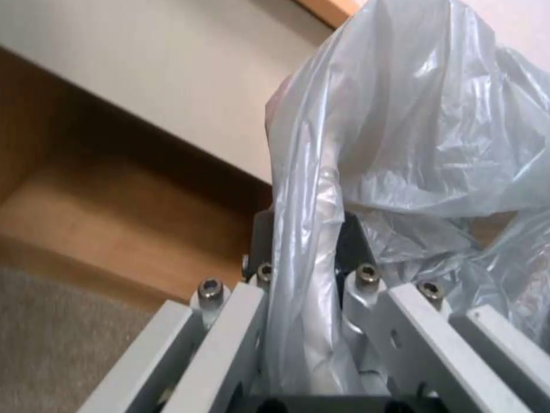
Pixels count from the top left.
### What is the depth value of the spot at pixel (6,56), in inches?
13.0 inches

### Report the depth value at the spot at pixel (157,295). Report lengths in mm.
444 millimetres

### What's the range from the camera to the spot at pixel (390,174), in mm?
163 millimetres

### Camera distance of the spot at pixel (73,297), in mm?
438 millimetres

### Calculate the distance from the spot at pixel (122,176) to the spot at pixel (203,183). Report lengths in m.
0.157 metres

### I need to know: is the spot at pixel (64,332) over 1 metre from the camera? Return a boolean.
false

